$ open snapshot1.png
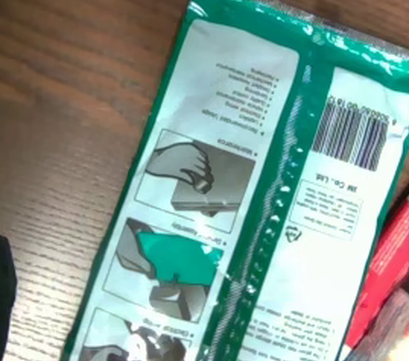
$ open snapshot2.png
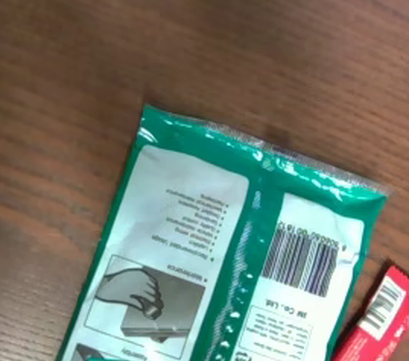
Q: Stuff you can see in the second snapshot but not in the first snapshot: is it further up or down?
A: up
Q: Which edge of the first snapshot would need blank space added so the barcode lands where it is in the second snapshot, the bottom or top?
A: top
